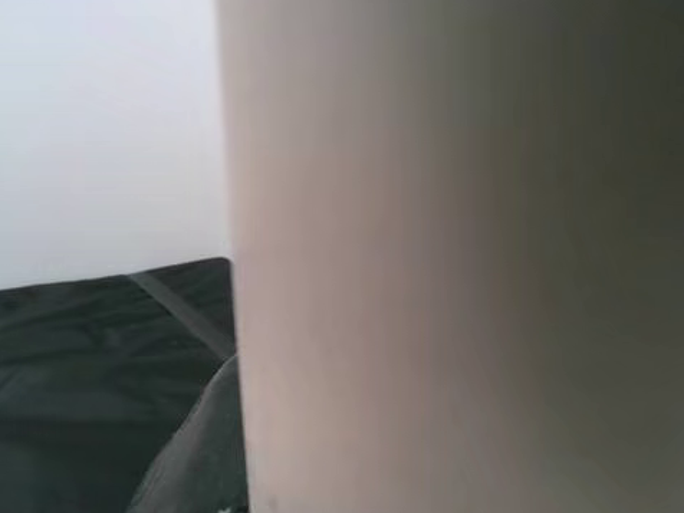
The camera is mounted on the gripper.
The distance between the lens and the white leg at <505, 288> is 5 cm.
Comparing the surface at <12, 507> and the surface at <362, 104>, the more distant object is the surface at <12, 507>.
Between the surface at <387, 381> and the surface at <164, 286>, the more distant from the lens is the surface at <164, 286>.
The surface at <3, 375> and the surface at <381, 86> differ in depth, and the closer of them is the surface at <381, 86>.
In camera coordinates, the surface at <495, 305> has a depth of 5 cm.
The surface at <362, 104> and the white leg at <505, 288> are 2 cm apart.
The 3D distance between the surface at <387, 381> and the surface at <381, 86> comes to 3 cm.
